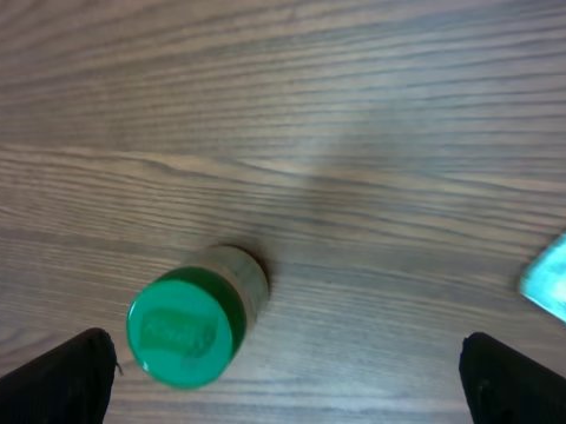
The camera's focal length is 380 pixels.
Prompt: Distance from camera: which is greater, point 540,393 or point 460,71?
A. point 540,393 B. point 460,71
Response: B

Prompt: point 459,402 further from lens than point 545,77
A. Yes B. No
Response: A

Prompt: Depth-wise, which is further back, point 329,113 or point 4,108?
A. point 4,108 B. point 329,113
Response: A

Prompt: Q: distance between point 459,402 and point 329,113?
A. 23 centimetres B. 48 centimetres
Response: A

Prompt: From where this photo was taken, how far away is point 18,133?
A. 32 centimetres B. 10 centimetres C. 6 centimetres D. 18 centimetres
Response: A

